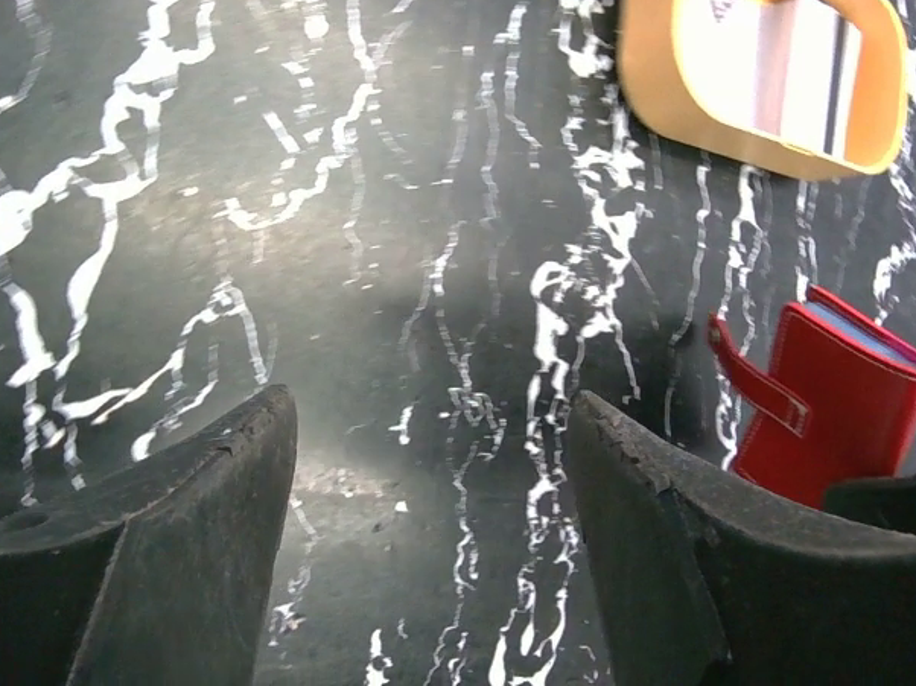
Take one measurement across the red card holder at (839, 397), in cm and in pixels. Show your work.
Physical size ≈ 10.1 cm
Opposite edges: (712, 348), (908, 446)
Size in pixels = sqrt((908 - 712)^2 + (446 - 348)^2) = 219 px
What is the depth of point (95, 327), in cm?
22.2
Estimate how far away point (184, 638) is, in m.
0.086
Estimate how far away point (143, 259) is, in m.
0.229
